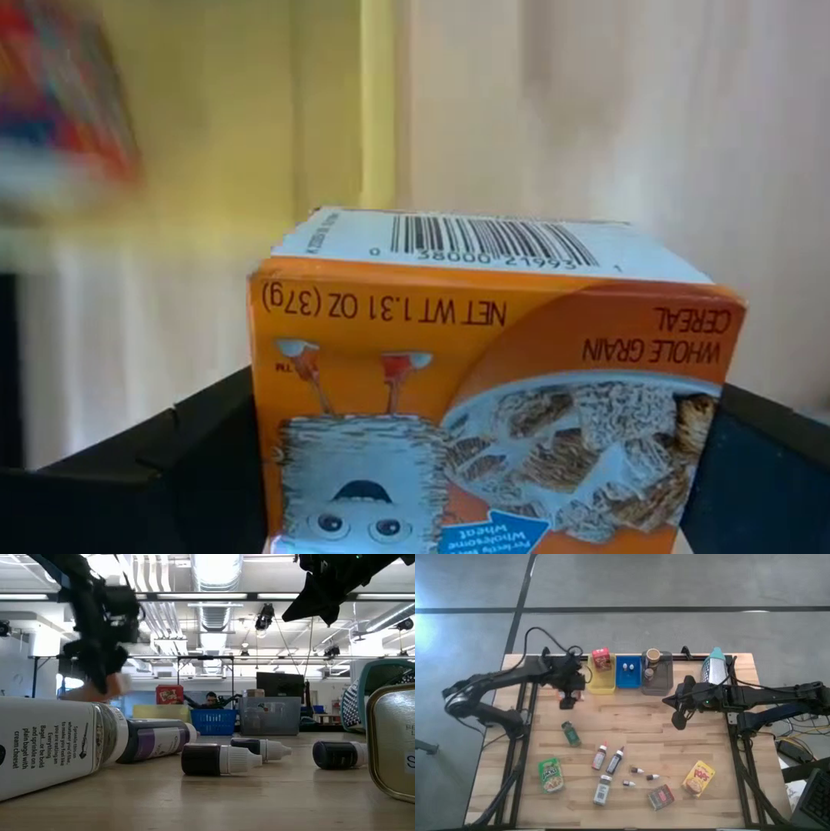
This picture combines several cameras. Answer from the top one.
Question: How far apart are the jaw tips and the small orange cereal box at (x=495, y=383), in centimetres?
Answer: ~3.8 centimetres

